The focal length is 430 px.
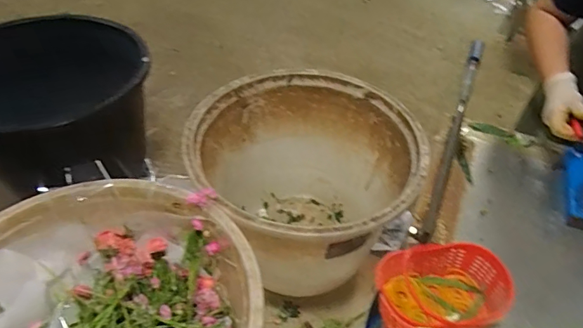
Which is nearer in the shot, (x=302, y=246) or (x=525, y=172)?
(x=525, y=172)

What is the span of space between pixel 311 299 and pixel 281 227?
1.808ft

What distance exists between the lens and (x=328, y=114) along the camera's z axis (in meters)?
1.654

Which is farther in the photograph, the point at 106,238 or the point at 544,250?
the point at 106,238

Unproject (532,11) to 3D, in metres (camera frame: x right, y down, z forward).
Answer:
(0.576, -0.365, 1.023)

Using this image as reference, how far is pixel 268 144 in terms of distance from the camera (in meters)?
1.797

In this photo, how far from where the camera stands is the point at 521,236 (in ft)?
2.715

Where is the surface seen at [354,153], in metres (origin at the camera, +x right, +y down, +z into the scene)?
(0.250, -0.041, 1.720)

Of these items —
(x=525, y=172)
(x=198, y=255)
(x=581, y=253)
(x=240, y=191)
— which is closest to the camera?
(x=581, y=253)

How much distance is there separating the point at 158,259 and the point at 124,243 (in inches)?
4.31

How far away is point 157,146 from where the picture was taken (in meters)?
2.202

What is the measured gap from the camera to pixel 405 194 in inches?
46.51

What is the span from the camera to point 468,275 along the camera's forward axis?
741 millimetres

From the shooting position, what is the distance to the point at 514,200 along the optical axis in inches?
35.01

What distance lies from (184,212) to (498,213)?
2.445 ft

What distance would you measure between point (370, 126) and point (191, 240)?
0.785 metres

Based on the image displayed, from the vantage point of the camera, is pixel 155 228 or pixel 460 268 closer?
pixel 460 268

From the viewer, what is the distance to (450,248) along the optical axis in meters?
0.714

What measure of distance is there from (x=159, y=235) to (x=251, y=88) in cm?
60.8

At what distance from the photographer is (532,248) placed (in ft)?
2.657

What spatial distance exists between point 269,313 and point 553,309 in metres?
0.982

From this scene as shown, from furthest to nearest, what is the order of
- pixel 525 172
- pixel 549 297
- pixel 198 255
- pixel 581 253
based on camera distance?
pixel 198 255 → pixel 525 172 → pixel 581 253 → pixel 549 297

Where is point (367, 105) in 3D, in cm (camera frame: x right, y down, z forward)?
(27.5, -21.1, 156.0)
